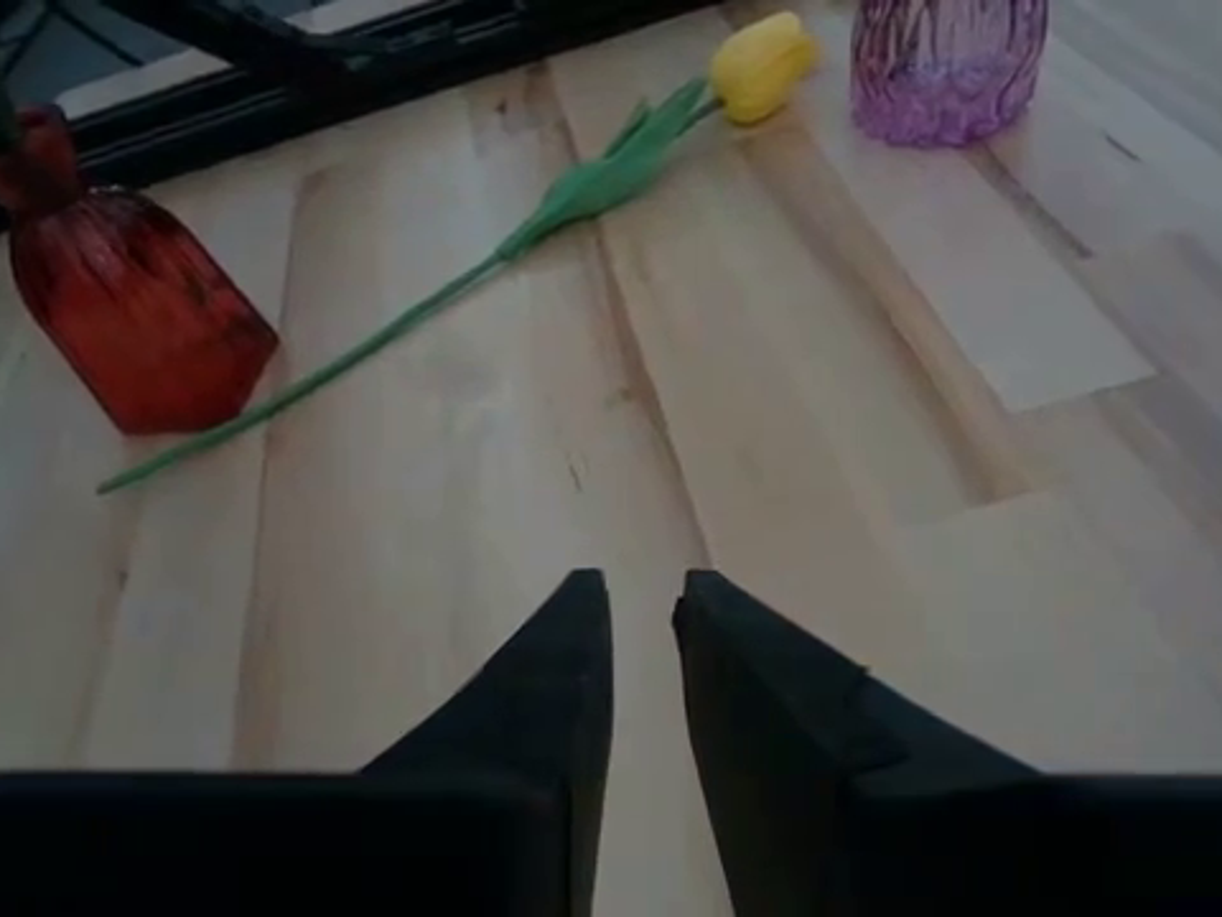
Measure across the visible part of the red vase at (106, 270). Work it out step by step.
True size ≈ 5.7 cm
Edges: (42, 325), (172, 215)
Apparent size = √((172 − 42)² + (325 − 215)²) = 170 px
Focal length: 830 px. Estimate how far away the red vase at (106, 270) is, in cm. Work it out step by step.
Distance = focal length × true size ÷ apparent size = 830 × 5.7 ÷ 170 = 27.8 cm
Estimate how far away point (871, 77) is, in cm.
32.1
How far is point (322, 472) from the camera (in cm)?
27.9
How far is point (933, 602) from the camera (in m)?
0.202
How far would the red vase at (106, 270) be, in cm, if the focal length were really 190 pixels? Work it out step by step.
Distance = focal length × true size ÷ apparent size = 190 × 5.7 ÷ 170 = 6.4 cm
